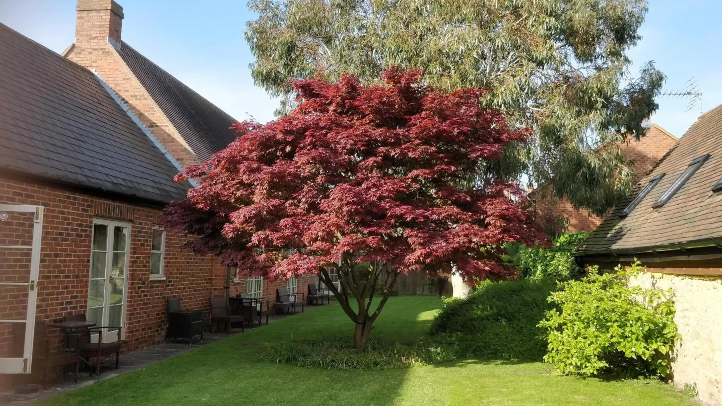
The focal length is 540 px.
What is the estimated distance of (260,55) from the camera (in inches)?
668

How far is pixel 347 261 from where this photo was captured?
9.15m

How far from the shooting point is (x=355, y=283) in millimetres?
9953

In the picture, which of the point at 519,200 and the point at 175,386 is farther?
the point at 519,200

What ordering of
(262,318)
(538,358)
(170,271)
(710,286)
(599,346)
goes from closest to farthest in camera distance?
(710,286)
(599,346)
(538,358)
(170,271)
(262,318)

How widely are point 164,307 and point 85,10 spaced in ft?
27.9

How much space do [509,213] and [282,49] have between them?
10.4 metres

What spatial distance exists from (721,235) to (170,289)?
32.8 feet

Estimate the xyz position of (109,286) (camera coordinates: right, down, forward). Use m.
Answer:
(-4.46, 1.47, 9.49)

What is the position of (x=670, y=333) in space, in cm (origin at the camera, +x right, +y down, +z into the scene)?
(421, 178, 732)

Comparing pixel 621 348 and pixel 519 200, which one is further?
pixel 519 200

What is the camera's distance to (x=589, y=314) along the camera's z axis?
7664 mm

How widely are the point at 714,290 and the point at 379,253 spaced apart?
4.23 metres

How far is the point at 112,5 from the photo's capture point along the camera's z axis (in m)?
14.1

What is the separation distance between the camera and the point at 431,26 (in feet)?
44.1

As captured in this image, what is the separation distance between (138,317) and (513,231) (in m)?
7.15

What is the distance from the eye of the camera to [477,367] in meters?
8.95

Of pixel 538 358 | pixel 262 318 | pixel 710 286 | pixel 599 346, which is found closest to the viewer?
pixel 710 286

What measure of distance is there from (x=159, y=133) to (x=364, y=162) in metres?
7.51

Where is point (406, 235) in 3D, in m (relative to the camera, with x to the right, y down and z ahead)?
(0.69, 0.50, 8.20)

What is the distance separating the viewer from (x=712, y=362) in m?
6.36

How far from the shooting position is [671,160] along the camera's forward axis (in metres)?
12.3

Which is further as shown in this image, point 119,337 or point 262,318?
point 262,318
